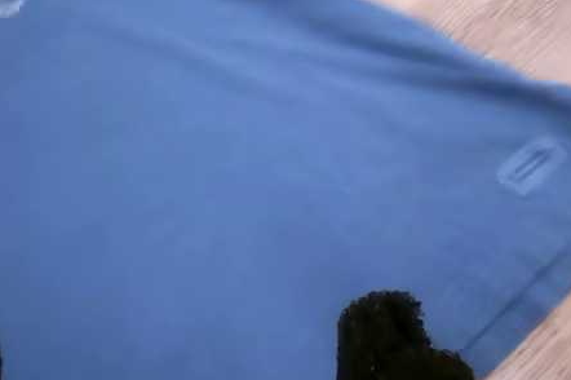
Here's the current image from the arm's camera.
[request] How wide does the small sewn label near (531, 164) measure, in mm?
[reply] About 19 mm
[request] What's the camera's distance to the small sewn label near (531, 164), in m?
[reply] About 0.219 m
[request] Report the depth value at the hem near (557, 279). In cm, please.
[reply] About 19.9 cm
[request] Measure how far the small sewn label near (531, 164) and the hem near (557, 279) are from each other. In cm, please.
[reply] About 5.6 cm
